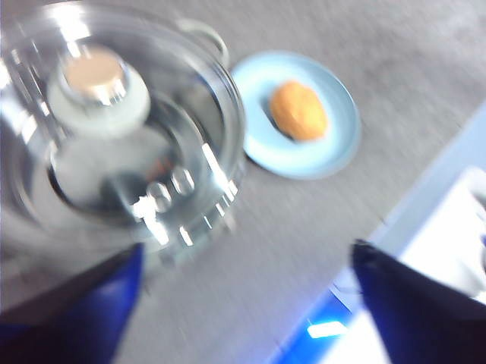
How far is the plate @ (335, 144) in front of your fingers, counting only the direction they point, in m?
0.373

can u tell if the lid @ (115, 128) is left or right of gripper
left

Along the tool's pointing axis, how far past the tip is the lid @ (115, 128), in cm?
14.4

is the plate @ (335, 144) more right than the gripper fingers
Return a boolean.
true

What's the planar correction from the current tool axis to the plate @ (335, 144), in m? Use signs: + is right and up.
[0.125, -0.052]

